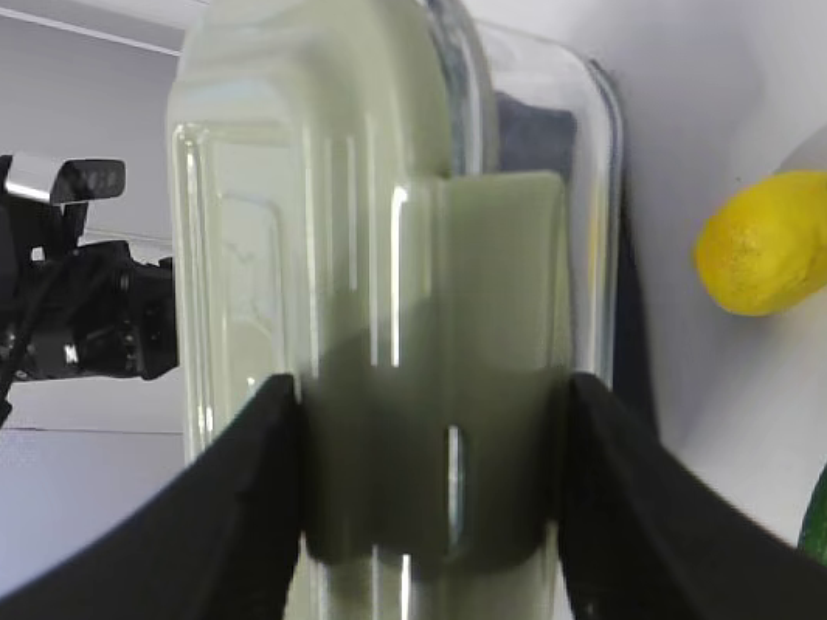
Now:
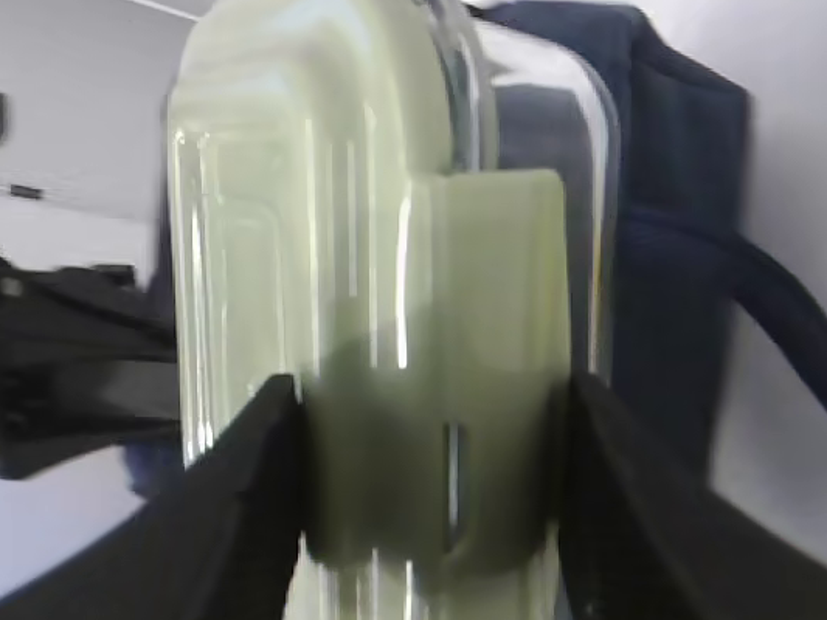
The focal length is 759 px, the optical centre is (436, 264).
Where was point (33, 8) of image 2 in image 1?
[71, 65]
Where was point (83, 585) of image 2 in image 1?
on the gripper
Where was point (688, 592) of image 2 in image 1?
on the gripper
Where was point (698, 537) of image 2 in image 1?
on the gripper
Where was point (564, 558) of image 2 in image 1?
on the gripper
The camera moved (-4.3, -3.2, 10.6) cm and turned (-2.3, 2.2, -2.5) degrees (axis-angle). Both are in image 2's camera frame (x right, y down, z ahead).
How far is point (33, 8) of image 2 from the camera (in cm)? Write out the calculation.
Same point in image 1: (71, 65)
Lens distortion: small
Corrected for the turn = (71, 65) rotated by (2.3, -2.2, 2.5) degrees = (40, 11)
Shift in x = 40 − 33 = 7 px, too small to triangulate
Estimated depth ≈ 115.1 cm
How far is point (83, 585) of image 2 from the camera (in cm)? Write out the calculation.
Same point in image 1: it moves with the camera, so can't triangulate
Estimated depth ≈ 6.6 cm
